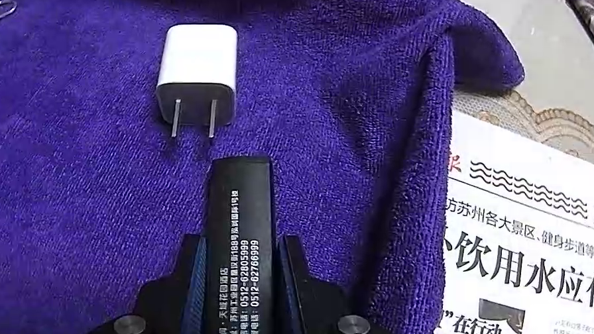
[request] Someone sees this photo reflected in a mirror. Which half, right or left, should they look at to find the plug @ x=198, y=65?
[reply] right
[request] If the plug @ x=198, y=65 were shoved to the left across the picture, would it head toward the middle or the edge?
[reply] the edge
